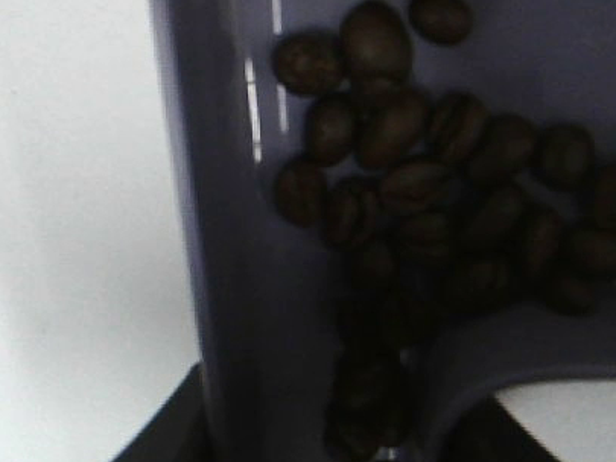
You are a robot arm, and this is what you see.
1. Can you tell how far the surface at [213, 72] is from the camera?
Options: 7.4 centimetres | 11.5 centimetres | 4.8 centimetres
11.5 centimetres
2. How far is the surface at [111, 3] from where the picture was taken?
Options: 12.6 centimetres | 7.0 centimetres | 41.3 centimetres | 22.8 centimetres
12.6 centimetres
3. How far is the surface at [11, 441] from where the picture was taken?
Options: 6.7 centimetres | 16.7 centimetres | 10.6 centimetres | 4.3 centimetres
16.7 centimetres
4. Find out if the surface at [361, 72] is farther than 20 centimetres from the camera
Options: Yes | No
No
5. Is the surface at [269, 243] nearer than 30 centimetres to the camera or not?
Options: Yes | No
Yes
